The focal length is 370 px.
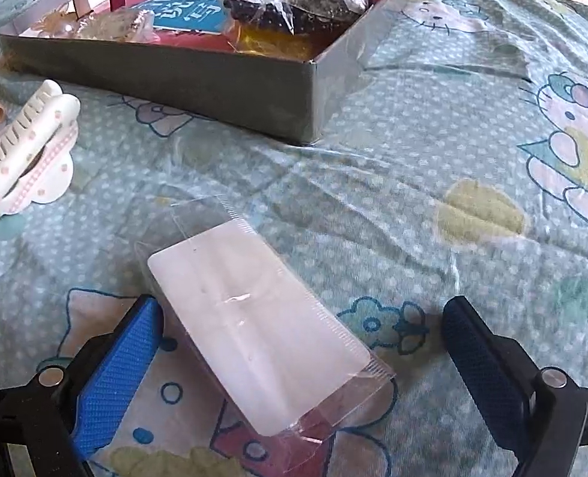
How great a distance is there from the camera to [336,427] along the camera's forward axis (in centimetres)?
9.9

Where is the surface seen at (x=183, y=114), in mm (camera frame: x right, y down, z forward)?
(-55, -60, 170)

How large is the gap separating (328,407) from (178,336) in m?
0.06

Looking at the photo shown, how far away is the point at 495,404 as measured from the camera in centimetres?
7.4

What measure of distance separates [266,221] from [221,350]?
55 mm

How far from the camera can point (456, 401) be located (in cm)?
9.6

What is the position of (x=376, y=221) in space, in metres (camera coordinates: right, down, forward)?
(0.029, -0.006, 0.130)

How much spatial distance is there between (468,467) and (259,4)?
0.676 ft

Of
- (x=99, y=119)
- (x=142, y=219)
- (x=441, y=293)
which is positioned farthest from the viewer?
(x=99, y=119)

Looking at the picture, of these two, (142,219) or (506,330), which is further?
(142,219)

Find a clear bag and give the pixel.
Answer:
(257,335)

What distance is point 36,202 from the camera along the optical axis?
0.509 feet

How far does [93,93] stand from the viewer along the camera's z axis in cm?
18.5

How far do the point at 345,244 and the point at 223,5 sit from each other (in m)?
0.13

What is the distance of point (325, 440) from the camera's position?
0.315ft

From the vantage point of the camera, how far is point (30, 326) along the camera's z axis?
0.392ft

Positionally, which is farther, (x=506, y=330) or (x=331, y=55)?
(x=331, y=55)

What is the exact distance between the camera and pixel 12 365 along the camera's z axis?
0.361 feet
